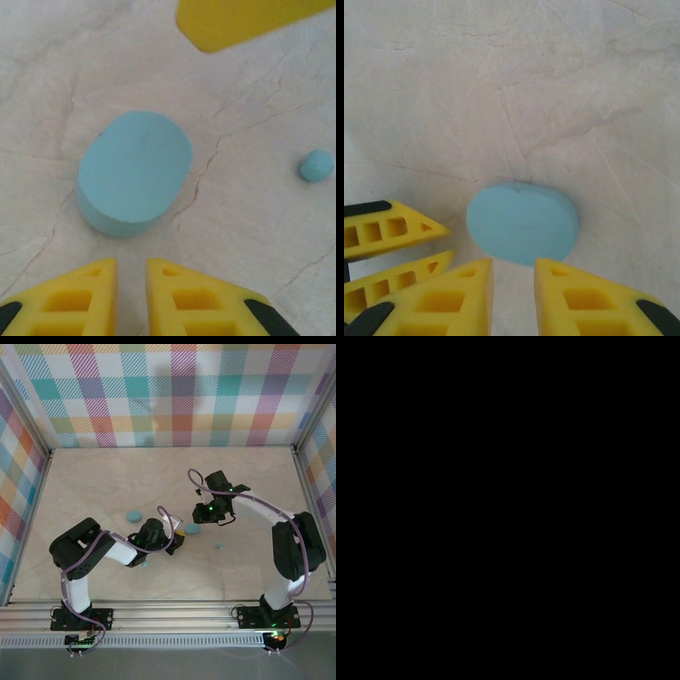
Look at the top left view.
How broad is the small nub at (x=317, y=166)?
20 millimetres
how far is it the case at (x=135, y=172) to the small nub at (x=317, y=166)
118 millimetres
